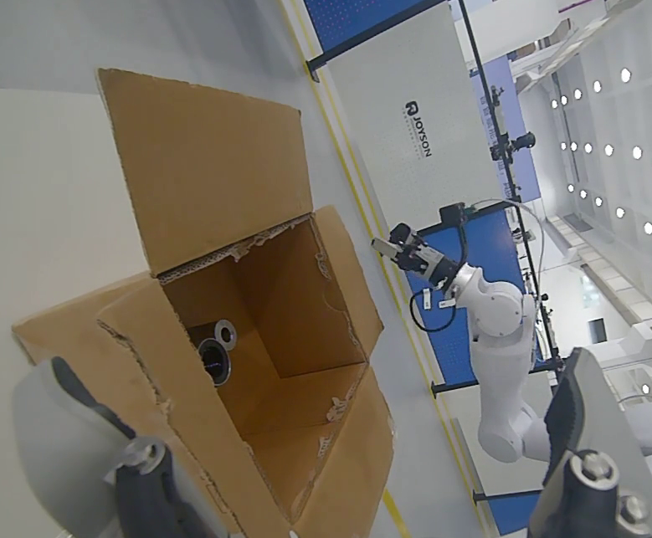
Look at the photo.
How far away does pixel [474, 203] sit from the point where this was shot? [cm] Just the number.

304.7

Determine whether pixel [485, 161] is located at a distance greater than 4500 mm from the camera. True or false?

False

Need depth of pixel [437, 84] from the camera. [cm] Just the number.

287.3

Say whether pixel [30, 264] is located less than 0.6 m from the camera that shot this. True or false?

True

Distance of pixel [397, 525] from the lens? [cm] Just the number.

221.3

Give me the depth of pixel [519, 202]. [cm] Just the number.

292.6

